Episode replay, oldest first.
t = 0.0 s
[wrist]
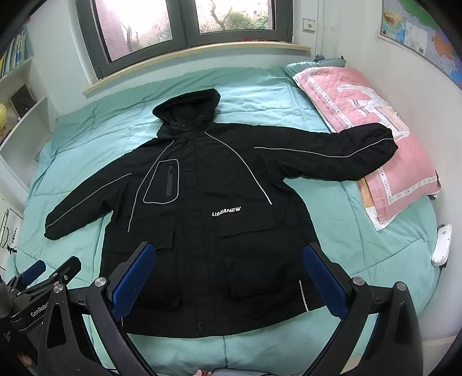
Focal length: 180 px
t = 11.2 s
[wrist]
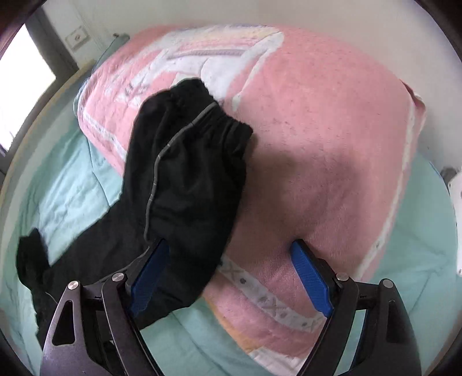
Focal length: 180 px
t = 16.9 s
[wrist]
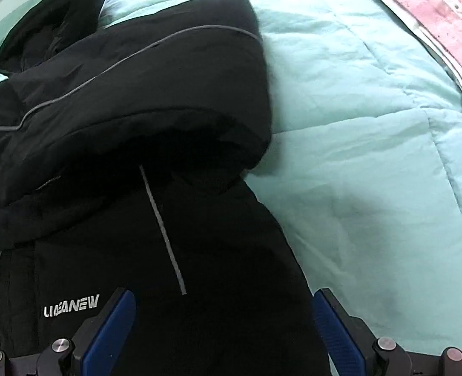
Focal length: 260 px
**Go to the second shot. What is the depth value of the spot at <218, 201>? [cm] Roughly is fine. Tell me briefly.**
Around 11 centimetres.

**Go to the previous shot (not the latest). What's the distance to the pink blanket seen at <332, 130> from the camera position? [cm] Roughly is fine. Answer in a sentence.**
I'd say 10 centimetres.

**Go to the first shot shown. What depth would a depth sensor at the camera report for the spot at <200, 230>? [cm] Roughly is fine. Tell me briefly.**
Somewhere near 40 centimetres.

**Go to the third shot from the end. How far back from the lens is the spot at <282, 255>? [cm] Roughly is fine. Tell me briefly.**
Maybe 34 centimetres.

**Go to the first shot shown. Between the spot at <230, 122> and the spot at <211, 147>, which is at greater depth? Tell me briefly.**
Looks like the spot at <230, 122>.

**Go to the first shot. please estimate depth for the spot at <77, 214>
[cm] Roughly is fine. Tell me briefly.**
Somewhere near 43 centimetres.

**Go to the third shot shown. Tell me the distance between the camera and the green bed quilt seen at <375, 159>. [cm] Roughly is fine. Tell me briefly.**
19 centimetres, roughly.

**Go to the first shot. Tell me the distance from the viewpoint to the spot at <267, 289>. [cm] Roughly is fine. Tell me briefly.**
31 centimetres from the camera.

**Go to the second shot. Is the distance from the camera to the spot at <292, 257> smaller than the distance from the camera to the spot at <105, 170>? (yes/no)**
Yes

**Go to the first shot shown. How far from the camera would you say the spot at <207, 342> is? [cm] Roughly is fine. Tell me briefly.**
Estimated at 25 centimetres.

